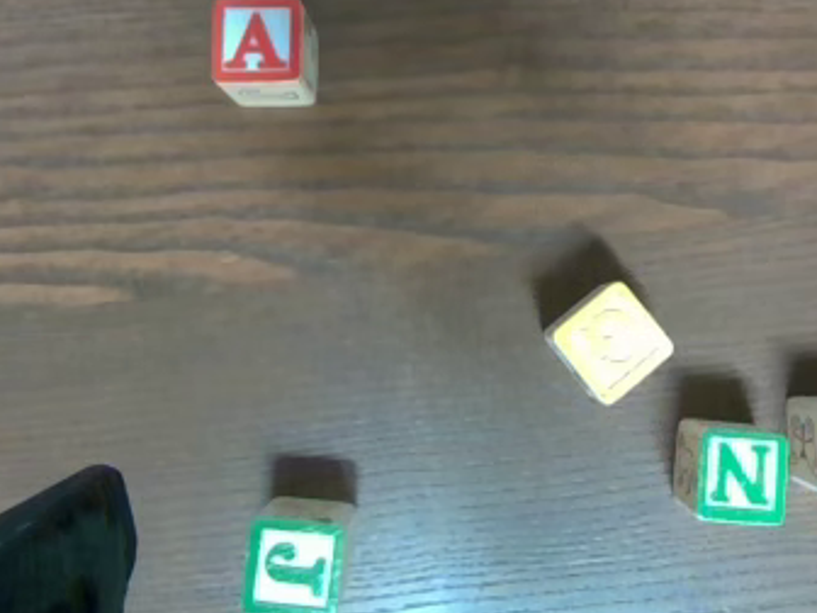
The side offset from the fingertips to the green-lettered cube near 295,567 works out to 6.4 cm left.
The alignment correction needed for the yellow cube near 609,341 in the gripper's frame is 3.6 cm right and 7.4 cm down.
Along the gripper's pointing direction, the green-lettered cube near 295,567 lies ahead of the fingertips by 10.5 cm.
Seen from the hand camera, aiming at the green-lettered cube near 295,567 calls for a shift down.
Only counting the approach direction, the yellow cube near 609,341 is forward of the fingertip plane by 14.8 cm.
